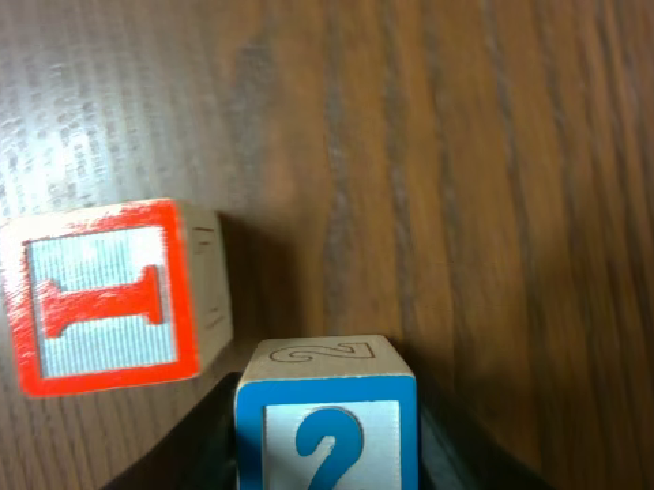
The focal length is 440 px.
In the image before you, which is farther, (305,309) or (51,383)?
(305,309)

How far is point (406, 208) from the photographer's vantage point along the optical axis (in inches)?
4.02

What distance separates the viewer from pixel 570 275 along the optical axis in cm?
10.3

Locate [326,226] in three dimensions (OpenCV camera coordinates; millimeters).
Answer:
(0, -4, 102)

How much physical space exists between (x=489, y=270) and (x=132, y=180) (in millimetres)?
85

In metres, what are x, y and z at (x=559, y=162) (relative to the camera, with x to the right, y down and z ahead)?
(0.054, -0.019, 0.103)

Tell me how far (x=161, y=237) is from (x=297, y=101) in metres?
0.048

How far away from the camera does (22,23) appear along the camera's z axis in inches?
3.91

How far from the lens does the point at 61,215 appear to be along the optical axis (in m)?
0.070

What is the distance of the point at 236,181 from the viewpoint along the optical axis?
0.331 ft

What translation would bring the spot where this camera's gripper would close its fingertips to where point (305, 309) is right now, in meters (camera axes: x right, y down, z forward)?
(-0.003, -0.020, 0.007)

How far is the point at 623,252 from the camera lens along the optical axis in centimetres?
10.4

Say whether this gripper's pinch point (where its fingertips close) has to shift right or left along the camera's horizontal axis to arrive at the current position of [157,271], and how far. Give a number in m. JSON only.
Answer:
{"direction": "left", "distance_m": 0.025}

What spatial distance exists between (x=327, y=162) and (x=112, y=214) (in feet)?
0.160

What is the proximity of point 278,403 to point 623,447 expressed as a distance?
0.282 feet

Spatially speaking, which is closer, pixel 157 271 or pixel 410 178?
pixel 157 271

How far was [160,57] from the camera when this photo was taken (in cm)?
10.0

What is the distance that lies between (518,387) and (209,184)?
86 millimetres

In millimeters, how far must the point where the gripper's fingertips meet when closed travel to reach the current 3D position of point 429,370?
27

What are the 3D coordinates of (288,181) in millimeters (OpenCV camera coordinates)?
(-9, -15, 101)

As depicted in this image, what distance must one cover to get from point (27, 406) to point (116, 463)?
0.96 inches

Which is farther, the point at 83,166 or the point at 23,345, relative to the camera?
the point at 83,166

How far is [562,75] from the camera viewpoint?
103mm

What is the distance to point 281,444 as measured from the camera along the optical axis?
0.244ft
